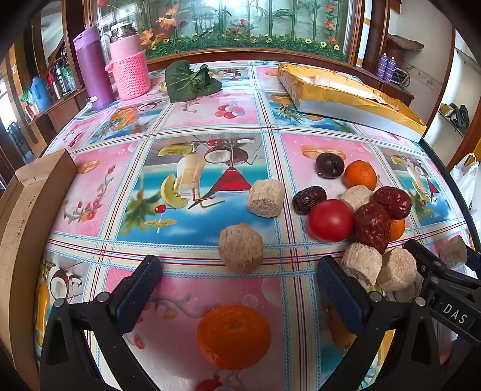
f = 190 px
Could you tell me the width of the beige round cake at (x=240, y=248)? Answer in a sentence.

The physical width of the beige round cake at (x=240, y=248) comes out to 2.6 centimeters.

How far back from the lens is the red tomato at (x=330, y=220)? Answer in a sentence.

Measured from the camera, the red tomato at (x=330, y=220) is 10.6 centimeters away.

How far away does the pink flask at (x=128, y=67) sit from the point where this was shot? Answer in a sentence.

The distance from the camera to the pink flask at (x=128, y=67) is 24.4 centimeters.

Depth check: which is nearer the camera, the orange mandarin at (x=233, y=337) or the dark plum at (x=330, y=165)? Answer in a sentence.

In the comparison between the orange mandarin at (x=233, y=337) and the dark plum at (x=330, y=165), the closer to the camera is the orange mandarin.

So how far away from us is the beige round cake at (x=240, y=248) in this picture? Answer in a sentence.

Seen from the camera, the beige round cake at (x=240, y=248) lies at a depth of 10.3 centimeters.

